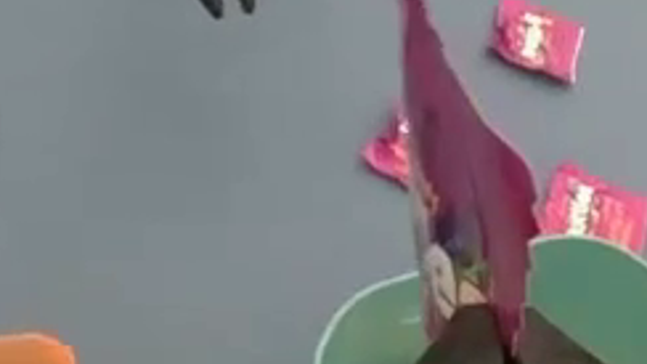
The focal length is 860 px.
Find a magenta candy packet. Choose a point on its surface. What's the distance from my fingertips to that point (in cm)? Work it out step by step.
Where the fingertips would meet: pixel (510, 334), depth ≈ 10.9 cm
Magenta candy packet: pixel (534, 38), depth ≈ 68.3 cm
Ahead = object depth - fingertip depth = 68.3 - 10.9 = 57.4 cm
Right of the fingertips ≈ 7.5 cm
Down from the fingertips ≈ -13.8 cm
Total distance = sqrt(ahead^2 + right^2 + down^2) = sqrt(57.4^2 + 7.5^2 + (-13.8)^2) = 59.5 cm
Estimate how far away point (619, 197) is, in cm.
61.0
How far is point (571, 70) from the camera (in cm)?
67.2
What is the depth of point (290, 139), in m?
0.573
